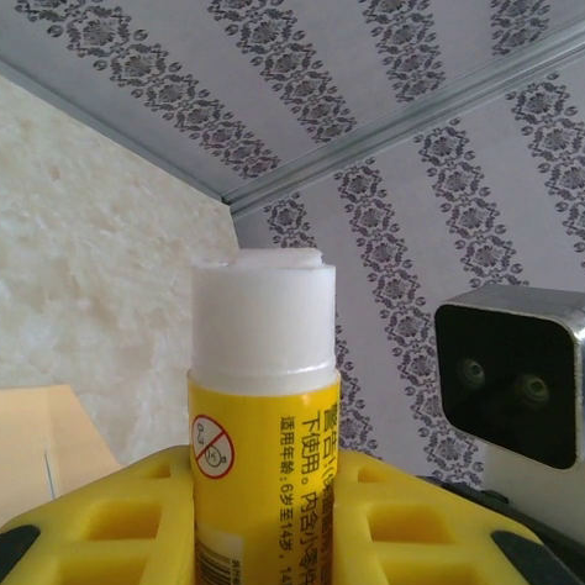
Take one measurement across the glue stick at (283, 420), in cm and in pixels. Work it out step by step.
True size ≈ 2.3 cm
Opposite edges: (190, 420), (337, 420)
Apparent size = 337 - 190 = 147 px
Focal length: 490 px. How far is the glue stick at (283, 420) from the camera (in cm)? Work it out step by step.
Distance from the camera = focal length * true size / apparent size = 490 * 2.3 / 147 = 7.7 cm
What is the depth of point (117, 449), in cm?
40.8
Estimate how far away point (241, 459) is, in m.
0.072
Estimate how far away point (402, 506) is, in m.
0.072
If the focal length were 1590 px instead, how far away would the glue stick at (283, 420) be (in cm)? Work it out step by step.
Distance from the camera = focal length * true size / apparent size = 1590 * 2.3 / 147 = 24.9 cm
